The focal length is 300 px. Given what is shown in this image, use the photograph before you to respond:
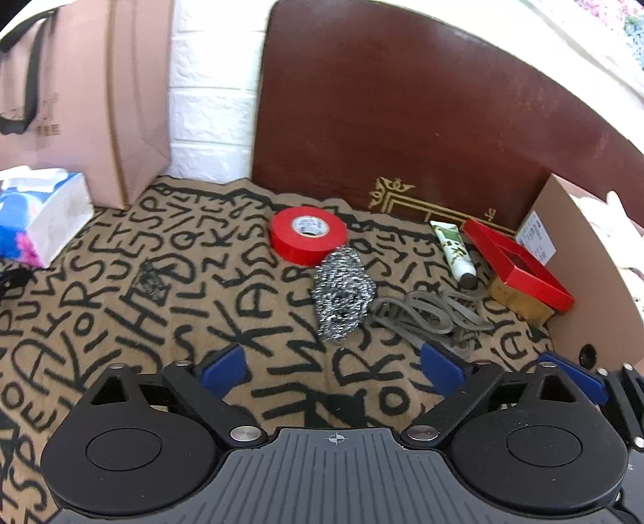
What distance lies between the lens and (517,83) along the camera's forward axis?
24.8 cm

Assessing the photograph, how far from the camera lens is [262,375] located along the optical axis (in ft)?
0.64

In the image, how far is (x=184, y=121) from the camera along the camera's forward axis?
31.8 centimetres

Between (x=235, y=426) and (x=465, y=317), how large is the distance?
21.6 cm

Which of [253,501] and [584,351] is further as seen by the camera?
[584,351]

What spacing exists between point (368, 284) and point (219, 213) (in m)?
0.18

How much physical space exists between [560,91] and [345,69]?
0.880 ft

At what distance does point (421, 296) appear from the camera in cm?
23.2

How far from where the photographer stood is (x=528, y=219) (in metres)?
0.35

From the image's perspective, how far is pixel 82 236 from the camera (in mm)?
234

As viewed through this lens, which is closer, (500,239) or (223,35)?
(223,35)

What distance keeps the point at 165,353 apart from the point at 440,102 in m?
0.36

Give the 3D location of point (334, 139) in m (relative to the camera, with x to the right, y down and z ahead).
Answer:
(0.000, -0.157, 0.328)

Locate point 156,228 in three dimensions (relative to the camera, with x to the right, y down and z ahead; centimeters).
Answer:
(-18.5, -4.7, 26.9)

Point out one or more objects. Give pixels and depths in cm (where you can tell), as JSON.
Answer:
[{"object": "tube", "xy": [455, 252], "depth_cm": 31.3}, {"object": "scourer", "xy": [342, 294], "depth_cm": 21.9}, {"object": "red tape", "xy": [308, 234], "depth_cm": 28.5}, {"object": "lettered cloth", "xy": [120, 290], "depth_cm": 21.1}, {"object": "red box", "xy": [519, 266]}]

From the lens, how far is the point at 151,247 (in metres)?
0.25

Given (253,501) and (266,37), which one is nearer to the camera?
(253,501)

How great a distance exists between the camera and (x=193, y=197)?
0.32 m
